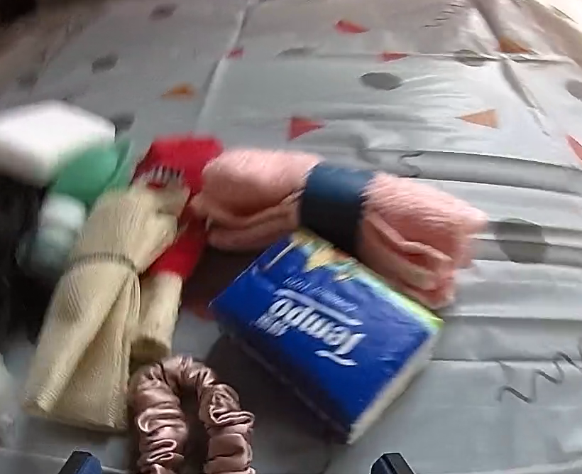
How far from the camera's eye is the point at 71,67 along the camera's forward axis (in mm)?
433

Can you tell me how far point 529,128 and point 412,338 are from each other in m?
0.210

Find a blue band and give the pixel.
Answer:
(353, 207)

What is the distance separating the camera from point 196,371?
0.493 feet

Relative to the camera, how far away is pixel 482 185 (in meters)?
0.230

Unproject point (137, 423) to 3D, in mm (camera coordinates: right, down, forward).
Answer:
(-55, 65, 138)

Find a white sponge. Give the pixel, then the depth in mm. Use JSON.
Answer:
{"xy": [40, 136], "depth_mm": 213}

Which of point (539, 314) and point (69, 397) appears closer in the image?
point (69, 397)

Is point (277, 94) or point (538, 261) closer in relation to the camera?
point (538, 261)

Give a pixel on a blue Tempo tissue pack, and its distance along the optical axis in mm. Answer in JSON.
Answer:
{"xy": [324, 335], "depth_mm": 147}

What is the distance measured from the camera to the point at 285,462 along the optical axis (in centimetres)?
14.1

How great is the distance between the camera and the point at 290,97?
1.004ft

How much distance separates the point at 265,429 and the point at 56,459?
0.088 metres

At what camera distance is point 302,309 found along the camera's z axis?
0.510 feet

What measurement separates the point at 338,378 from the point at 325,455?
0.032 meters

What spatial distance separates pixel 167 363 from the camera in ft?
0.500

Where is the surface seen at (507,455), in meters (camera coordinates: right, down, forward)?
(0.085, 0.076, 0.135)

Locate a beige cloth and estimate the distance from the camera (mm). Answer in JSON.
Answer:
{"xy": [97, 299], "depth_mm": 151}

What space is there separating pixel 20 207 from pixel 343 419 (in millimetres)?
180

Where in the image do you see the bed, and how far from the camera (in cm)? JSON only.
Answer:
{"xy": [523, 342], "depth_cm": 16.7}

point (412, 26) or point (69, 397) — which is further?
point (412, 26)

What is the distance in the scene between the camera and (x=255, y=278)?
0.168 m
